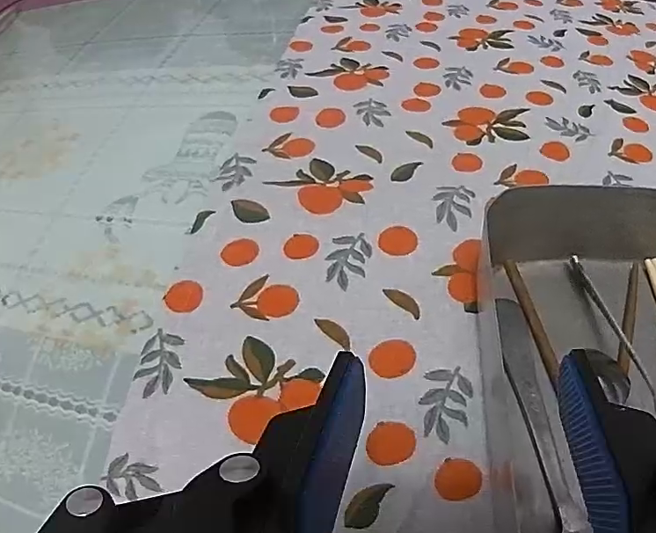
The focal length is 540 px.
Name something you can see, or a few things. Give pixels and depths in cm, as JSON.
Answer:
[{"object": "orange-print tablecloth", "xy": [553, 90], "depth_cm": 38.2}]

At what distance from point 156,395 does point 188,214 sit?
4.91 inches

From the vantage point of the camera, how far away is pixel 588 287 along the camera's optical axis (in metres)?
0.255

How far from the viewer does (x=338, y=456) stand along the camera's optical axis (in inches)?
4.04

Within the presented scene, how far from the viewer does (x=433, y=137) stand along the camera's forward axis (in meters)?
0.353

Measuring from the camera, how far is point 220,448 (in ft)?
0.753

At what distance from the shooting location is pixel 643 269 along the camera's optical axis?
0.257m

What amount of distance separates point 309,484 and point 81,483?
0.195m

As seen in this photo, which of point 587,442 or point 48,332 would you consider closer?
point 587,442

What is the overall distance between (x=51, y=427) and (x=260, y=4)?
0.463 metres

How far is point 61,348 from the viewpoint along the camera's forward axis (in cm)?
27.9

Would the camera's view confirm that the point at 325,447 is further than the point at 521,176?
No

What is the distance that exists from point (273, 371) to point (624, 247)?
191mm

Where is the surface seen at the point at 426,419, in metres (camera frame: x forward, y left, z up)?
(0.227, -0.041, -0.067)

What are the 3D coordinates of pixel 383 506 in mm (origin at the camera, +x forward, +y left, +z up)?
(204, -18, -97)

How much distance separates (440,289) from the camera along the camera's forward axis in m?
0.271

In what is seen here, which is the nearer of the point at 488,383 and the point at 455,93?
the point at 488,383

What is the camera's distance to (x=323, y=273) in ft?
0.941
